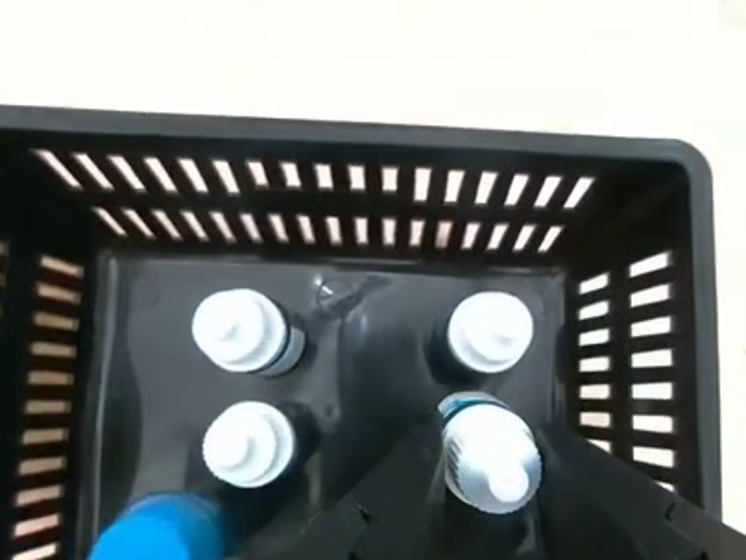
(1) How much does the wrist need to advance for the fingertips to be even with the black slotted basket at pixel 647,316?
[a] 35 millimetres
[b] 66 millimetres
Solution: a
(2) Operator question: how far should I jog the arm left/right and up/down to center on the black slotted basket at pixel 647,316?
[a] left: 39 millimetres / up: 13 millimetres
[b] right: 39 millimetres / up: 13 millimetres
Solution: b
